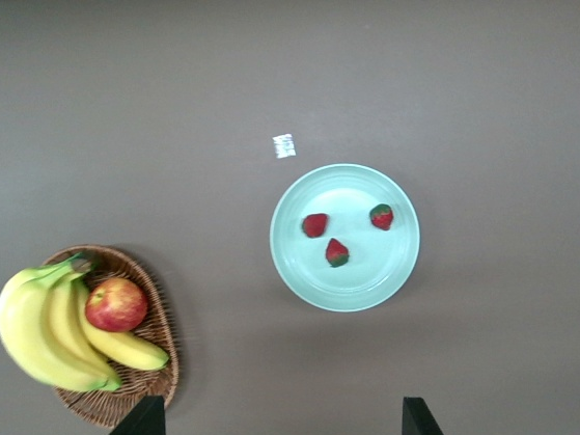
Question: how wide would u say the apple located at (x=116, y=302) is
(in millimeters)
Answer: 78 millimeters

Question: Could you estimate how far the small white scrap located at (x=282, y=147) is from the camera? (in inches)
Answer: 21.6 inches

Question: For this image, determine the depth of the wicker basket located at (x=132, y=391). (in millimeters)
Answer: 617 millimeters

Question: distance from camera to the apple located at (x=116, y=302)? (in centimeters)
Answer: 53.7 centimeters

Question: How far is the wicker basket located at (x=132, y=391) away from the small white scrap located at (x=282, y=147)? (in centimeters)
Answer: 43.4 centimeters

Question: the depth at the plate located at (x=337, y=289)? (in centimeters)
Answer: 55.9 centimeters

